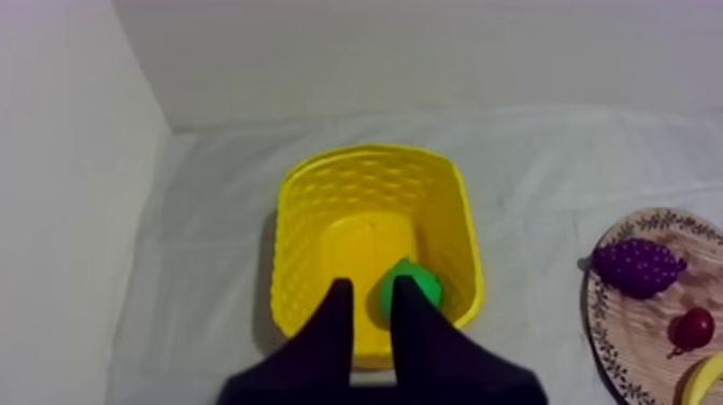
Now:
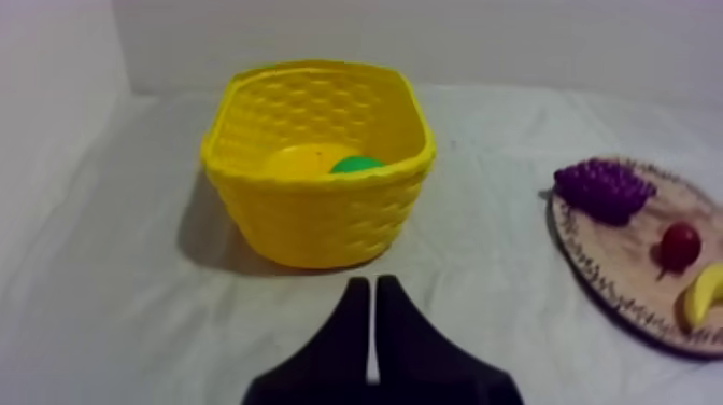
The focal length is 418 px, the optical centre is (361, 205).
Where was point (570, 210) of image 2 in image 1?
[603, 288]
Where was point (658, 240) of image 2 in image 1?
[680, 314]
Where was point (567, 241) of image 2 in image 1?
[594, 327]
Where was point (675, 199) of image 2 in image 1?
[705, 257]
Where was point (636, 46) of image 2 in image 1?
[691, 58]
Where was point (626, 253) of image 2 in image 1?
[646, 330]
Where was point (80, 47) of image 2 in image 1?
[110, 120]
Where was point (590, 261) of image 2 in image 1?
[610, 347]
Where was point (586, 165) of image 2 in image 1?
[624, 244]
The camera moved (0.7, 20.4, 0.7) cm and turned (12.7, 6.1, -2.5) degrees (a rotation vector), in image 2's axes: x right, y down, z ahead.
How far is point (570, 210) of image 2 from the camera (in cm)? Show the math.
In image 1: (603, 288)
Lens distortion: too large to triangulate
Estimated depth ~ 42.9 cm
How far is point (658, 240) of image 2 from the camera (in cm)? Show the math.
In image 1: (680, 314)
Lens distortion: too large to triangulate
Estimated depth ~ 40.2 cm
